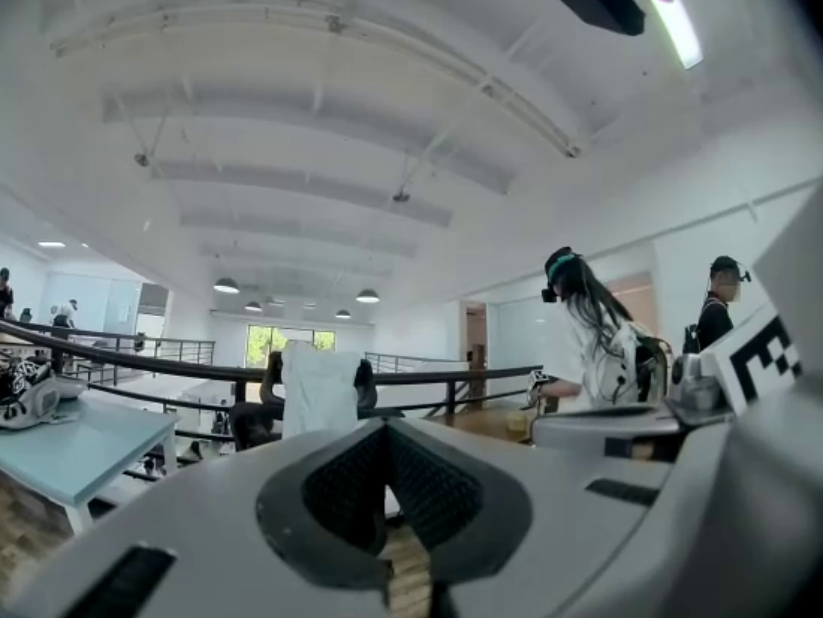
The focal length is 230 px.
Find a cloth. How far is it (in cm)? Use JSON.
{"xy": [316, 377], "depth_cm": 48.2}
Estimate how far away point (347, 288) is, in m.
6.928
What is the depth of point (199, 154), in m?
2.473
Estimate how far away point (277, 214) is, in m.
4.127
